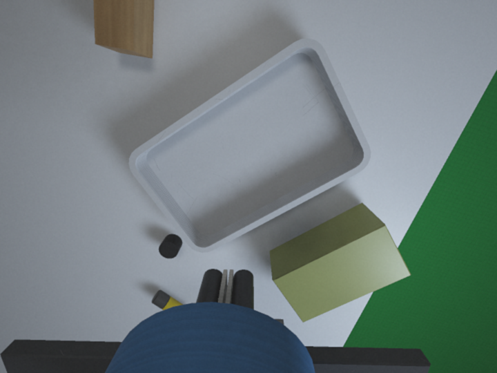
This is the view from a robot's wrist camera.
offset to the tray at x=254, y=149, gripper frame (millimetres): 14 to the right, 48 up, 106 forward
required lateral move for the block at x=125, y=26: left
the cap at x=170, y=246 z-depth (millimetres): 233
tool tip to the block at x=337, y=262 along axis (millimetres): 65
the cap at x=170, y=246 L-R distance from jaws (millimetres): 64 to the left
